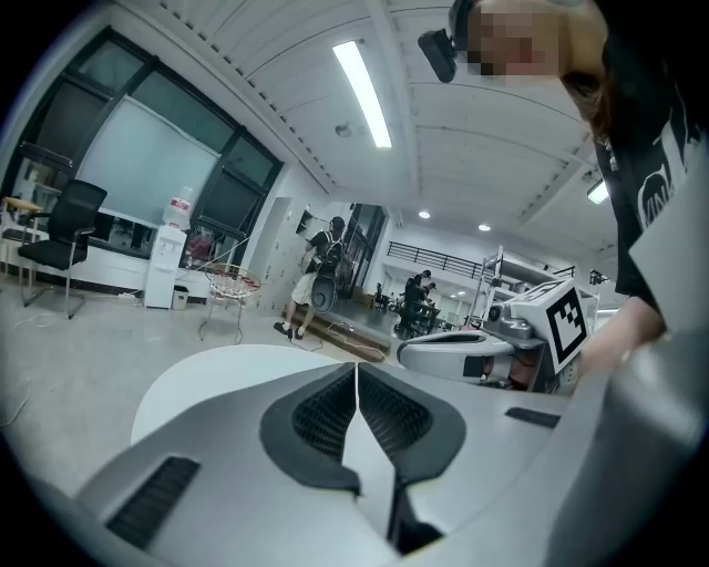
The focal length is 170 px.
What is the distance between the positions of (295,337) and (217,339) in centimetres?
96.4

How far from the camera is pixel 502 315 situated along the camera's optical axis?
142mm

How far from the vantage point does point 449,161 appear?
1791 mm

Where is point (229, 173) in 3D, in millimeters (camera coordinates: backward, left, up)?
(-1799, 1786, 1559)

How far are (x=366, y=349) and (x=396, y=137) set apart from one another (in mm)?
2937

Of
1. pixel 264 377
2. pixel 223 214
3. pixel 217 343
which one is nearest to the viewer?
pixel 264 377

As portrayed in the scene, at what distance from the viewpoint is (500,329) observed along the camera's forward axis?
0.14 meters

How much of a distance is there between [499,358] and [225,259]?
3.11 meters

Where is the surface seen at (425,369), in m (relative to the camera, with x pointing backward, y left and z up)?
(-0.123, -0.058, -0.071)

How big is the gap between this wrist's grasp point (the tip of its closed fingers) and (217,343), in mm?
1743

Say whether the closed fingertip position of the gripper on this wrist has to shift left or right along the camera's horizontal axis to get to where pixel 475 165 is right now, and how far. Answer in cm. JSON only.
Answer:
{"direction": "right", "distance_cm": 156.7}

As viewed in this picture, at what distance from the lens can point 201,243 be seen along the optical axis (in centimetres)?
183.0

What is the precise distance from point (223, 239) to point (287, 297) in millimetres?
1376

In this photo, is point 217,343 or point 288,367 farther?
point 217,343

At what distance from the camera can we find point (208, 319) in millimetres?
1502

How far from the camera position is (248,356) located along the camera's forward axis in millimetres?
331

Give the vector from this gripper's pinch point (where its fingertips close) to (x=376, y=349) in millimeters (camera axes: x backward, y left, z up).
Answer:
(-2304, -300, -955)

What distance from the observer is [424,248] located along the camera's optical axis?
5200 millimetres

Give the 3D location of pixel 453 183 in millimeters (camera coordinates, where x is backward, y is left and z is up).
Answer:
(-2163, -1520, 1547)

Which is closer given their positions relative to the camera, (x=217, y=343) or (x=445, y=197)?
(x=217, y=343)

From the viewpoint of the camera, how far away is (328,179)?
10.431ft

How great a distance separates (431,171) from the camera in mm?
2113

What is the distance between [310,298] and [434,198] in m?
2.63

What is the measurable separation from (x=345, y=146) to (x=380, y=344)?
3.16m

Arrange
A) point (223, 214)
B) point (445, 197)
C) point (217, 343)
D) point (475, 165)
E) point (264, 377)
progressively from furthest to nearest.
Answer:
point (445, 197) → point (223, 214) → point (475, 165) → point (217, 343) → point (264, 377)

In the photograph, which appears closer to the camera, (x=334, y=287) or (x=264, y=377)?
(x=264, y=377)

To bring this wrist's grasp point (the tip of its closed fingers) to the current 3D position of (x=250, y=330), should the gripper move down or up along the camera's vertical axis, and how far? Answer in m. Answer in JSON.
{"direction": "down", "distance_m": 0.517}
